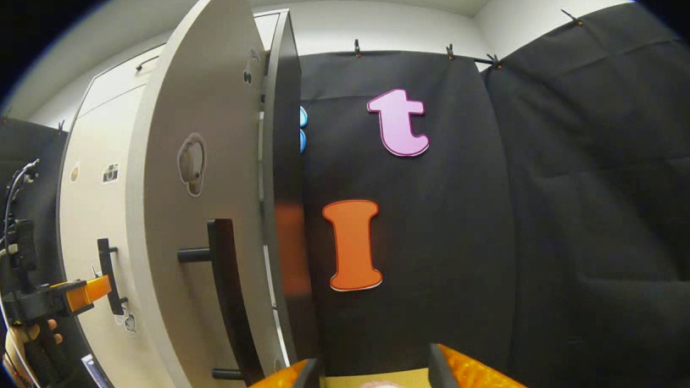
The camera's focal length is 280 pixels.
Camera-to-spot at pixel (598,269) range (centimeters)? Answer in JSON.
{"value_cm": 52.8}
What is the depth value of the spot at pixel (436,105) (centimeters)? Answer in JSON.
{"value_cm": 99.7}
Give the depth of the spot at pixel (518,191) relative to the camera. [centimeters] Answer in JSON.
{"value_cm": 90.4}
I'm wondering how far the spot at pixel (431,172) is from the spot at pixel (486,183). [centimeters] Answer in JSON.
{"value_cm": 22.4}
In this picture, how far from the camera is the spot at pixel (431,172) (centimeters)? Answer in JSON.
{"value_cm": 93.0}
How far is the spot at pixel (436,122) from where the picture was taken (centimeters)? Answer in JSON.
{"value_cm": 98.3}
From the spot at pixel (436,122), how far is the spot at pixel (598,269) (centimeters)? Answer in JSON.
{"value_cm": 82.9}
